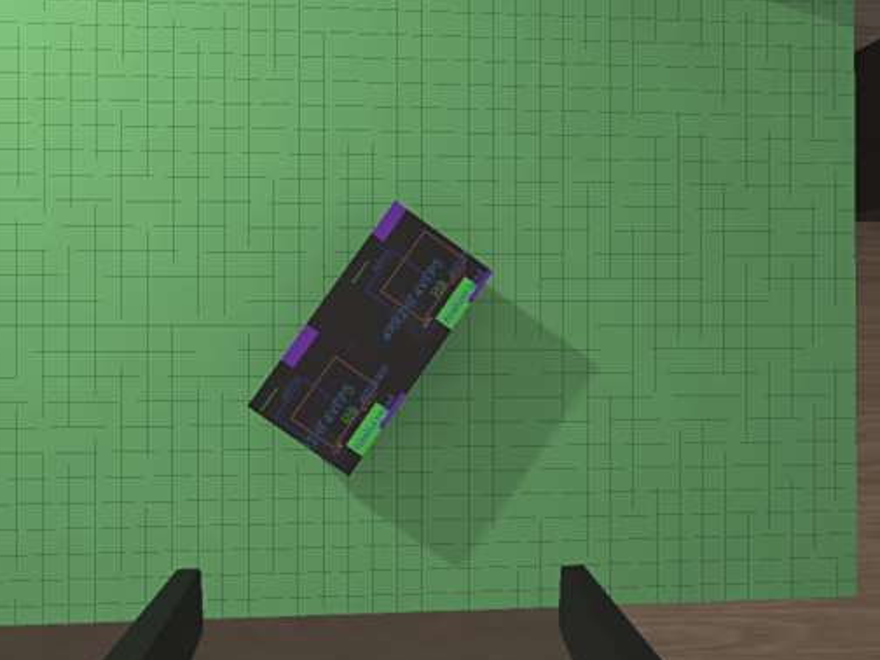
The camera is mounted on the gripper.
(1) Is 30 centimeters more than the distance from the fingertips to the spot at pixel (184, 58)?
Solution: No.
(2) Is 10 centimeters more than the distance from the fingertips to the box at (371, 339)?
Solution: No.
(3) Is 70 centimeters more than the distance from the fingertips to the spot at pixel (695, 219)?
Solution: Yes.
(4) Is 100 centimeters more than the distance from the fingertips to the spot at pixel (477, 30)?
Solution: Yes.
